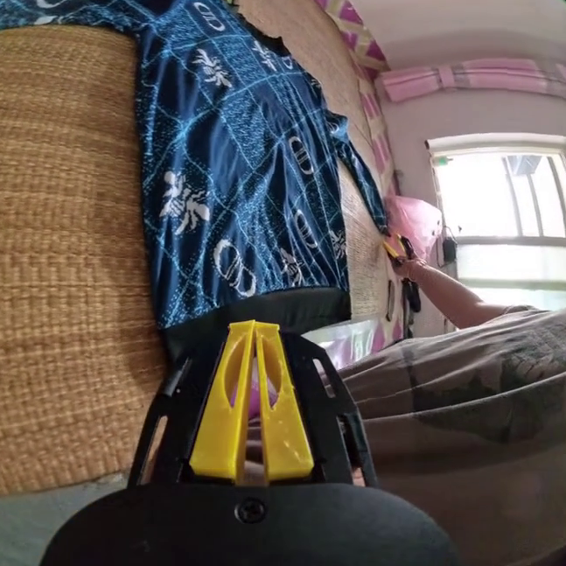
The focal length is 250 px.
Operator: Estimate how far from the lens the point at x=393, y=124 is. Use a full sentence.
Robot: The distance between the lens and the point at x=393, y=124 is 1786 mm.
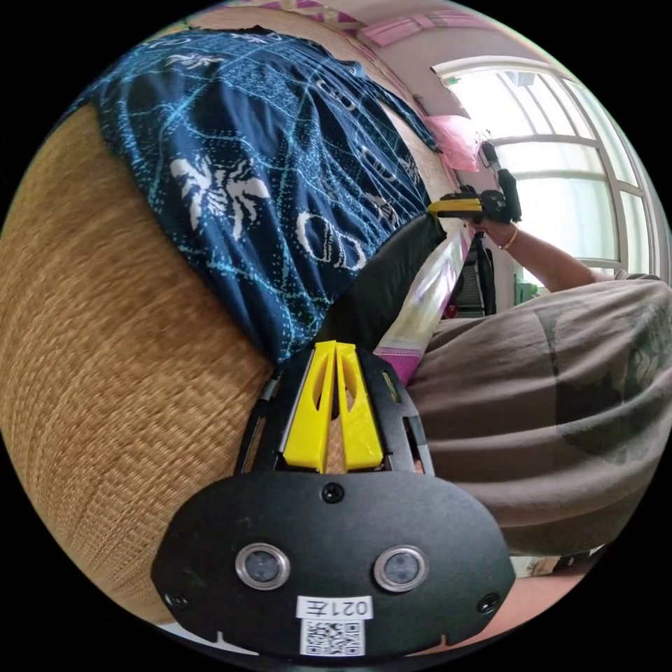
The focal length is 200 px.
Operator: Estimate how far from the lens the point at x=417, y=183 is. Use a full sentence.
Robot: The distance between the lens and the point at x=417, y=183 is 365 mm.
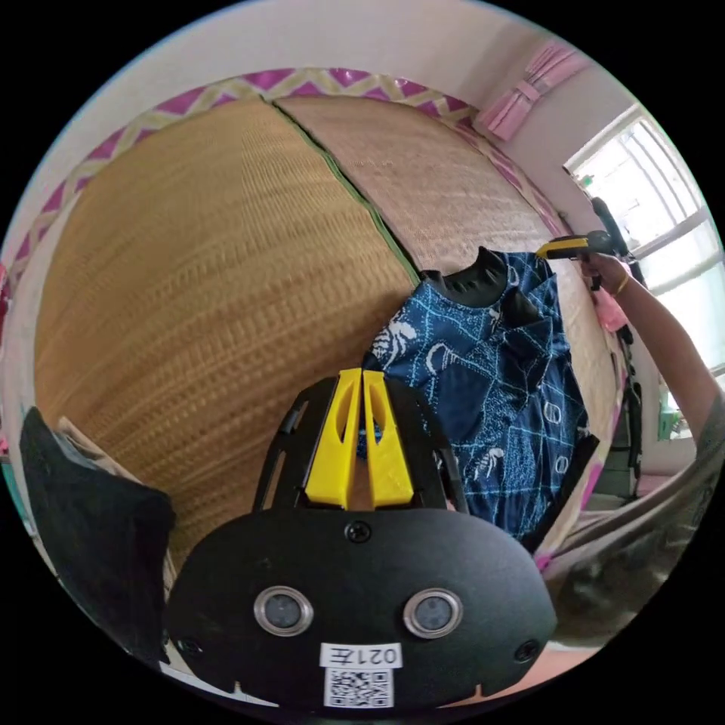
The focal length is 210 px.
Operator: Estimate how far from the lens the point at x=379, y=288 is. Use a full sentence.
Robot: The distance between the lens and the point at x=379, y=288 is 346 mm.
